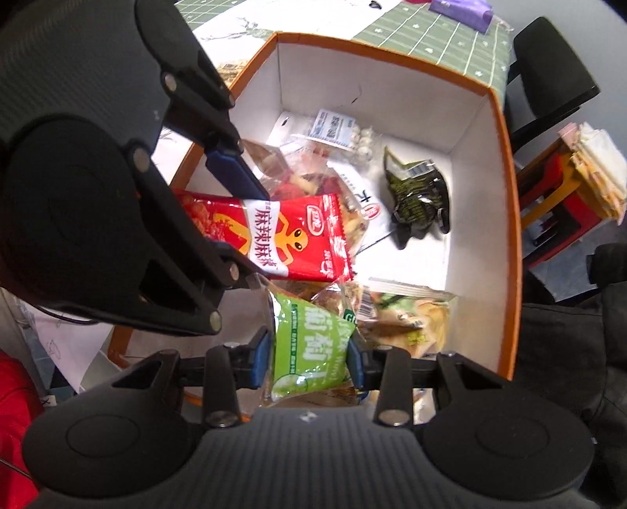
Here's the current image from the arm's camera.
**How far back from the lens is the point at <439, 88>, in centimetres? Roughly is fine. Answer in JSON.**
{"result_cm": 22}

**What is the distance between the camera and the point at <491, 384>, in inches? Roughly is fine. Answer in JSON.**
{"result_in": 3}

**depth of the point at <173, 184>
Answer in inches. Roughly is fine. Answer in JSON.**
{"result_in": 6}

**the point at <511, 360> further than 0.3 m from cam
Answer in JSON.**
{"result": false}

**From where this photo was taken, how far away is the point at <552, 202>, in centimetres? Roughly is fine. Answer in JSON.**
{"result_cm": 66}

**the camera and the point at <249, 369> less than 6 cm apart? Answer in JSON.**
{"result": false}

